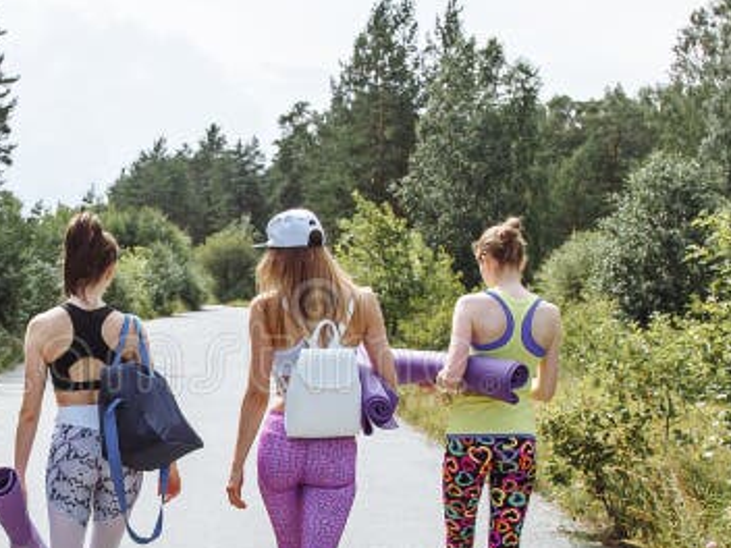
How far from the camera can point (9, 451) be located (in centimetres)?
1070

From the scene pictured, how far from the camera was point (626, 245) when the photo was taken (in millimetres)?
25916

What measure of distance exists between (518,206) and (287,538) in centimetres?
5368

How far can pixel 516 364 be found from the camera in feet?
15.9

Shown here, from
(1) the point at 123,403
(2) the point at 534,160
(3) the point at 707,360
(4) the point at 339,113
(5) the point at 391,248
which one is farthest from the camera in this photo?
(4) the point at 339,113

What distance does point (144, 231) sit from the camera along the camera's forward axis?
210ft

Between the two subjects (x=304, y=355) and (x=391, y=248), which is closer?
(x=304, y=355)

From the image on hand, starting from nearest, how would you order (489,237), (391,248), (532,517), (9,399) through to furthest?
(489,237), (532,517), (9,399), (391,248)

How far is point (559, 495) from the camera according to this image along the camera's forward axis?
9.14m

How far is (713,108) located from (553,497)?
44444 millimetres

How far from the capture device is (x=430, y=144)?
187ft

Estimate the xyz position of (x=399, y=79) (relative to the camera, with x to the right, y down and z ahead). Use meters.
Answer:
(1.87, -11.48, 69.16)

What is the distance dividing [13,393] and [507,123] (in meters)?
42.3

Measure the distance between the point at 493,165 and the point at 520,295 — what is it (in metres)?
51.4

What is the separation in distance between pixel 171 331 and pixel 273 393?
3324 centimetres

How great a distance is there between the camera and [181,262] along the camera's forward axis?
6440 centimetres

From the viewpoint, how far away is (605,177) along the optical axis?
7577 centimetres

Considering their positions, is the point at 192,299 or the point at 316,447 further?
the point at 192,299

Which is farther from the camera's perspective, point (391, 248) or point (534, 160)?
point (534, 160)

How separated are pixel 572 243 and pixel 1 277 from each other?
20.0 meters

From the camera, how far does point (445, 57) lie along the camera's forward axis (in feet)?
192

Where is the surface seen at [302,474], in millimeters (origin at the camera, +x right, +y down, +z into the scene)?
(-239, 756, 4263)

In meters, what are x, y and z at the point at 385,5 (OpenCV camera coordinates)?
(1.01, -16.07, 69.91)
